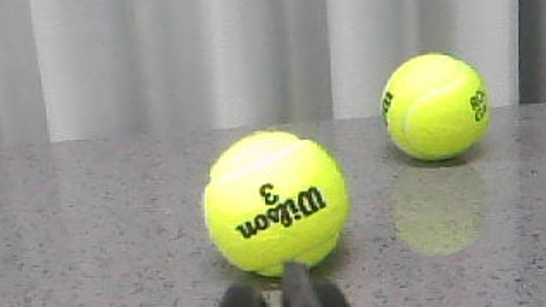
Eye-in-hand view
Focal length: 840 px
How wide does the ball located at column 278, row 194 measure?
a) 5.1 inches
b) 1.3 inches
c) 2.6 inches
c
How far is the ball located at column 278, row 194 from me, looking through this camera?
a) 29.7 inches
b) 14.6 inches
b
